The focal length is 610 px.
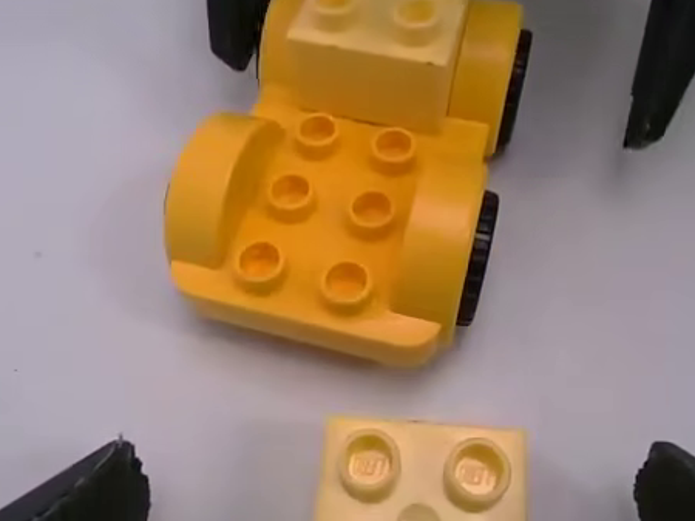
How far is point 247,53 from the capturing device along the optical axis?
0.144 metres

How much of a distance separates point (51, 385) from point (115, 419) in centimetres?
1.6

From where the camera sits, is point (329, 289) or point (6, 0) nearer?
point (329, 289)

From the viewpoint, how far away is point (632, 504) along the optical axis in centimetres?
10.6

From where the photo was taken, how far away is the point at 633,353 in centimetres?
12.1

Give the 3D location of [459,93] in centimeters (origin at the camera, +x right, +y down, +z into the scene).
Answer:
(2.3, -3.4, 12.2)

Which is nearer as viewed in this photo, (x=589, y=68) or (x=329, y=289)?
(x=329, y=289)

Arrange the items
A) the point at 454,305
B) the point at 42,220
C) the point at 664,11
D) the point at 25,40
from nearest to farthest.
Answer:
1. the point at 454,305
2. the point at 664,11
3. the point at 42,220
4. the point at 25,40

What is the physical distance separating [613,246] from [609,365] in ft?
0.097

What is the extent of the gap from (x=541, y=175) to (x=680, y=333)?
0.048 meters

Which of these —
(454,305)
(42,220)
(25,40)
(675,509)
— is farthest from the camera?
(25,40)

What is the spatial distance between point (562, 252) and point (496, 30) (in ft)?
0.166

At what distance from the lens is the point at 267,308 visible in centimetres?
10.7

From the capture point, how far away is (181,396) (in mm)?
122

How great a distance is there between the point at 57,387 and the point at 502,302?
9.3 centimetres

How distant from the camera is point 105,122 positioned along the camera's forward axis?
0.161 metres

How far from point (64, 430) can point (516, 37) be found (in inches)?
4.69

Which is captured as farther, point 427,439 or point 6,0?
point 6,0

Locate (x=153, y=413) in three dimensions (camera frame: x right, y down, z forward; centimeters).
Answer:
(-3.8, 3.0, 12.0)

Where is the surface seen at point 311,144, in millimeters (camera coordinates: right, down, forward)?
(-7, -23, 118)

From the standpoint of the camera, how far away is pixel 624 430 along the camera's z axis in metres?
0.113

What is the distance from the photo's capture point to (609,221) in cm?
13.8

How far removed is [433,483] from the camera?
0.293 feet
